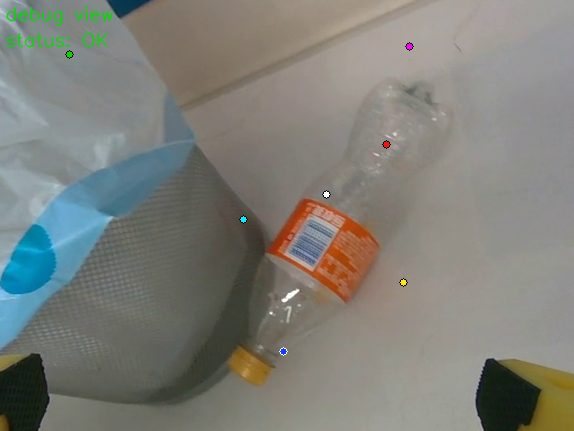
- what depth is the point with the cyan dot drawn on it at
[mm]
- Around 383 mm.
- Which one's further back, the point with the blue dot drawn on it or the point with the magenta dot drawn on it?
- The point with the magenta dot drawn on it, by depth.
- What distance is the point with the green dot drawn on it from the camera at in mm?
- It's 182 mm away.
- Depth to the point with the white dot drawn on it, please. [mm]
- Roughly 329 mm.
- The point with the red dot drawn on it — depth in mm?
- 343 mm from the camera.
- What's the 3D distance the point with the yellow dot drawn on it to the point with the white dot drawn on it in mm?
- Around 87 mm.
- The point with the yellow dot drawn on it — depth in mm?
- I'd say 338 mm.
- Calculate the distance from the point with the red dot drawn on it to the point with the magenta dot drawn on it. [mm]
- 167 mm or so.
